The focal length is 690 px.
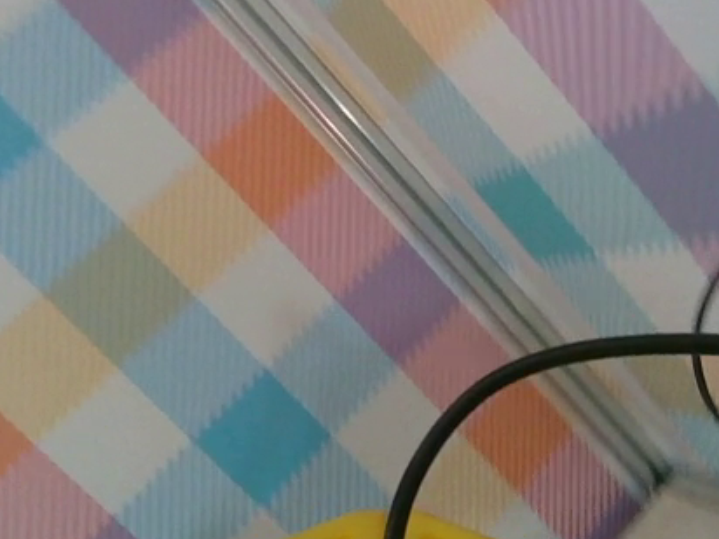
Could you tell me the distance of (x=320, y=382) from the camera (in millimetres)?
614

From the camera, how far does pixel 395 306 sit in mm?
636

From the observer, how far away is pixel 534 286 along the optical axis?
0.603 m

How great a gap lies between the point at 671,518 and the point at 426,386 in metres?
0.242

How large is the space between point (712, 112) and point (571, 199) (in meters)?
0.146

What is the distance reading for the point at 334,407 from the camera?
61.6 cm

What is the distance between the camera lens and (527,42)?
37.4 centimetres

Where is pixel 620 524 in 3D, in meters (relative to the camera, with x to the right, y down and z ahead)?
(0.268, 0.261, 0.687)

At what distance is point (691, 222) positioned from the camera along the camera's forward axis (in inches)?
14.85

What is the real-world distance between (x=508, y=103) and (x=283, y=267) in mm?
264

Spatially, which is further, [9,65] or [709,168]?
[9,65]

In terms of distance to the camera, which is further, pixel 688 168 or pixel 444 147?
pixel 444 147

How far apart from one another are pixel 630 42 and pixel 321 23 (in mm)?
285

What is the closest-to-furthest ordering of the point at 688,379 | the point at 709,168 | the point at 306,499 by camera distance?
1. the point at 709,168
2. the point at 688,379
3. the point at 306,499

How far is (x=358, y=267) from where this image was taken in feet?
2.066

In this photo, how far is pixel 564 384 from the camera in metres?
0.656

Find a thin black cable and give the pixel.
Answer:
[559,354]

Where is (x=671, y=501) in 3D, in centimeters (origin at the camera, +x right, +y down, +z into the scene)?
(27.9, 20.8, 59.8)
